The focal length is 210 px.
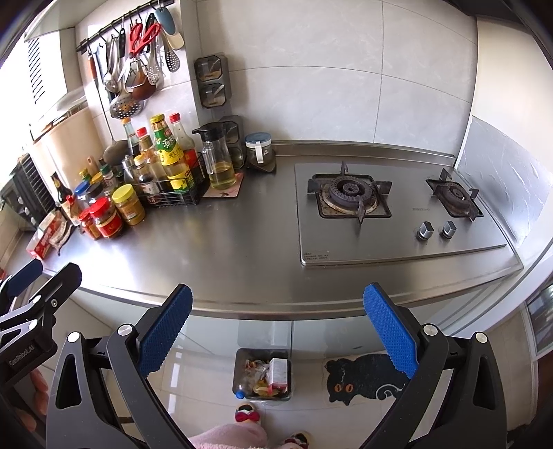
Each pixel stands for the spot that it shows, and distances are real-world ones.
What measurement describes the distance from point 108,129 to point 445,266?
1.108 metres

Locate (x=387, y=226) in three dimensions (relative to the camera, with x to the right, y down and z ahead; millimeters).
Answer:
(270, -2, 466)

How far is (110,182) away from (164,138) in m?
0.281

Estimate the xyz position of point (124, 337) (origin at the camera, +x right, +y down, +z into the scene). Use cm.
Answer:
(-6.1, 4.5, 6.1)

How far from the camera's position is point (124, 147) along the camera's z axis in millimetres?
542

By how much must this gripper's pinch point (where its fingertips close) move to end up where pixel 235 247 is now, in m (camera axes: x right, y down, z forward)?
(-0.090, 0.009, 0.332)

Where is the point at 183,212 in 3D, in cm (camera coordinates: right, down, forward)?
(-26.3, -4.2, 56.2)

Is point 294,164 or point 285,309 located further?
point 294,164

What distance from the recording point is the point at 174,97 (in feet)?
1.613

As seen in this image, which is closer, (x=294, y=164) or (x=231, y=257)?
(x=231, y=257)

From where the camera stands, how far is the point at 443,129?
0.618 metres

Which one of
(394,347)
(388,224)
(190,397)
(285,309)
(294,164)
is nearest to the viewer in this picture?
(394,347)

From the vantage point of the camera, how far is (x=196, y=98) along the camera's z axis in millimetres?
516

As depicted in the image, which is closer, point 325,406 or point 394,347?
point 394,347

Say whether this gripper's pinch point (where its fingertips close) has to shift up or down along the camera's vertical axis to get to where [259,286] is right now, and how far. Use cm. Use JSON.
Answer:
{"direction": "down", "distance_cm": 7.6}

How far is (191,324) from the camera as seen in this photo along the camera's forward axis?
20.75 inches

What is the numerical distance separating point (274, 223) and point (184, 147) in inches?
13.73

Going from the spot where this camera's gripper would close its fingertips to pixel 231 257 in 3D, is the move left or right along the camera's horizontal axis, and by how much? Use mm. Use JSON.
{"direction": "left", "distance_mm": 96}

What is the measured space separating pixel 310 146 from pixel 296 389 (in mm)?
1111

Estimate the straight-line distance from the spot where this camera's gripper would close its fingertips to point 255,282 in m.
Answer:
0.281

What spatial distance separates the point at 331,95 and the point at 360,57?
7.16 inches

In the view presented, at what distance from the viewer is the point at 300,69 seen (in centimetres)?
54.2

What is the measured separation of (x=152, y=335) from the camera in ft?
0.225

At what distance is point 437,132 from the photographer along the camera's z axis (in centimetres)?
63.3

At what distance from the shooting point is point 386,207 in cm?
50.9

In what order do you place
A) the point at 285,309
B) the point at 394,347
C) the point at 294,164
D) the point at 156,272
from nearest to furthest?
the point at 394,347 → the point at 285,309 → the point at 156,272 → the point at 294,164

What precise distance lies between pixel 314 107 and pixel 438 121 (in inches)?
21.07
